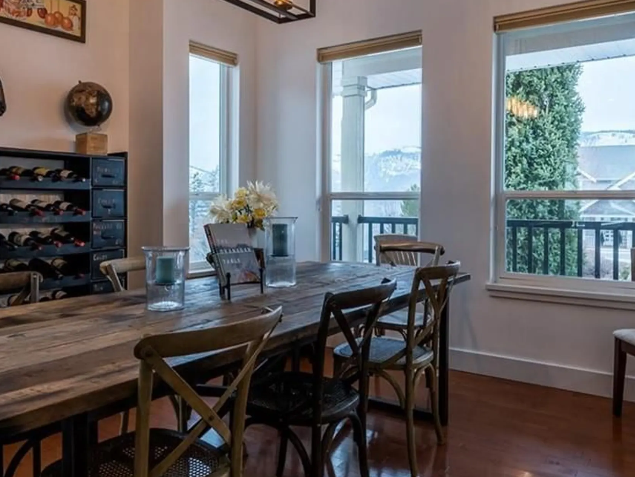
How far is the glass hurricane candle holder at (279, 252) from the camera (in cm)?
271.7
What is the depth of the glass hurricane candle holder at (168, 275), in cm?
219.3
